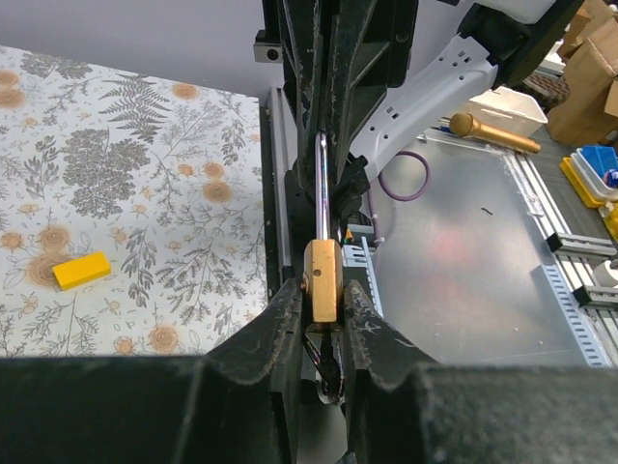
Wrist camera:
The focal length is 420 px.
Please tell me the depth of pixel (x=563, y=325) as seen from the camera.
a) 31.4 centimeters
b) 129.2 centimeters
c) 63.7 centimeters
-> c) 63.7 centimeters
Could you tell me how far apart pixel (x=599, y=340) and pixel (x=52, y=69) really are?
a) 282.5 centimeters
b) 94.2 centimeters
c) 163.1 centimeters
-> b) 94.2 centimeters
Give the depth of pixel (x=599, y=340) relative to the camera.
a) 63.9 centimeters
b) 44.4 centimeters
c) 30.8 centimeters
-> a) 63.9 centimeters
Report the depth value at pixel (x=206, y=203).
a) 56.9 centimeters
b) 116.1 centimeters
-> a) 56.9 centimeters
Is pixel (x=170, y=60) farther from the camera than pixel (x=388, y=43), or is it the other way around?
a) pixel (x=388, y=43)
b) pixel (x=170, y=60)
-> b) pixel (x=170, y=60)
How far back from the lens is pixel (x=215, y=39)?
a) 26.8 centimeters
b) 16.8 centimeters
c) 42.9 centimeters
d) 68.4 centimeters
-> d) 68.4 centimeters
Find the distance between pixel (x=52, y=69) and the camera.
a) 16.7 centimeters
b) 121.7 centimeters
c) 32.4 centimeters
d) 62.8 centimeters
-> d) 62.8 centimeters
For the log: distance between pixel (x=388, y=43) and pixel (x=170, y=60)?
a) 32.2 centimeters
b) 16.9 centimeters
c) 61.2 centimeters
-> c) 61.2 centimeters
